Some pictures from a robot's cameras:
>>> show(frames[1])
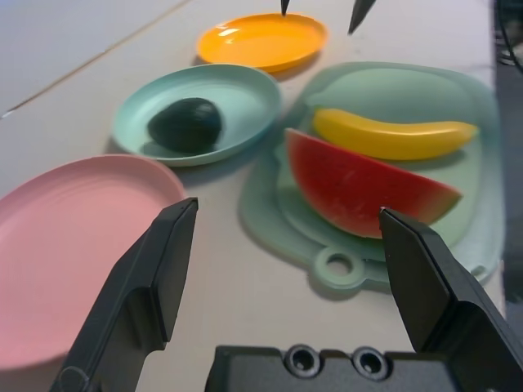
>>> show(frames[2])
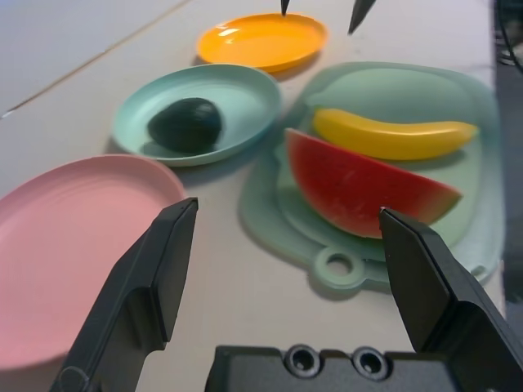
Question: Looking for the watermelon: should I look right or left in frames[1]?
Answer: right

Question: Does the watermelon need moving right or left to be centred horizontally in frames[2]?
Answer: left

